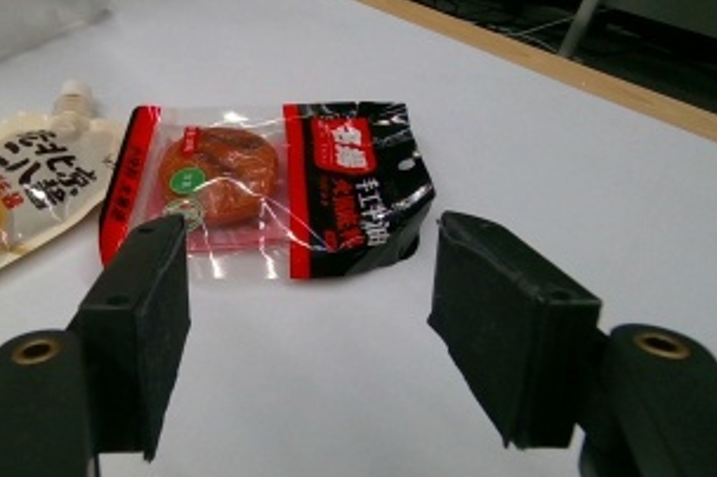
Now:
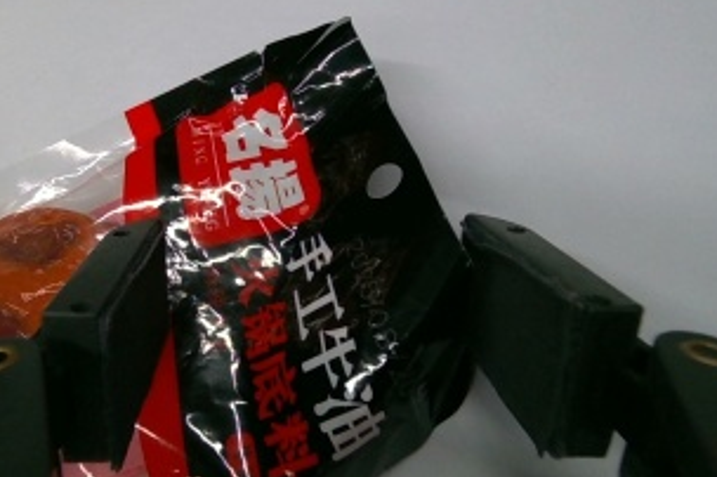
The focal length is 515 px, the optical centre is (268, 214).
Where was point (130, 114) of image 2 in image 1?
[285, 107]
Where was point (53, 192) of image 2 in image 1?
[243, 125]
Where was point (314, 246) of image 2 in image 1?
[370, 181]
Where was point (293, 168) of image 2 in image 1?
[363, 154]
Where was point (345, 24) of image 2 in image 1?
[402, 104]
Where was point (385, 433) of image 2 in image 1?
[387, 245]
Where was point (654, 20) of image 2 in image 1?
[525, 156]
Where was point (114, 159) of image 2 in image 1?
[275, 122]
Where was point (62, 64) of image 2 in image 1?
[224, 71]
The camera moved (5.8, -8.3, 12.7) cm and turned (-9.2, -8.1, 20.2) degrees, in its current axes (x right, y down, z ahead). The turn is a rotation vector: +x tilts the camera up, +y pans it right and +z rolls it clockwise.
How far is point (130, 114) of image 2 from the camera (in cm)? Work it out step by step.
Same point in image 1: (285, 107)
Lens distortion: small
With the camera's turn undone = (285, 107) rotated by (9.2, 8.1, -20.2) degrees = (304, 5)
Disparity in x = 304 - 130 = 174 px
Pixels from centre = 304 - 268 = 36 px
Depth = (focal length * move right - pixels from centre * move ahead) / disparity = (515 * 5.8 - 36 * 12.7) / 174 = (2987 - 457.2) / 174 = 2529.8 / 174 = 14.5 cm
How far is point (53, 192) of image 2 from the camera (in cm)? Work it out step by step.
Same point in image 1: (243, 125)
Lens distortion: small
With the camera's turn undone = (243, 125) rotated by (9.2, 8.1, -20.2) degrees = (270, 40)
Disparity in x = 270 - 53 = 217 px
Pixels from centre = 270 - 268 = 2 px
Depth = (focal length * move right - pixels from centre * move ahead) / disparity = (515 * 5.8 - 2 * 12.7) / 217 = (2987 - 25.4) / 217 = 2961.6 / 217 = 13.6 cm
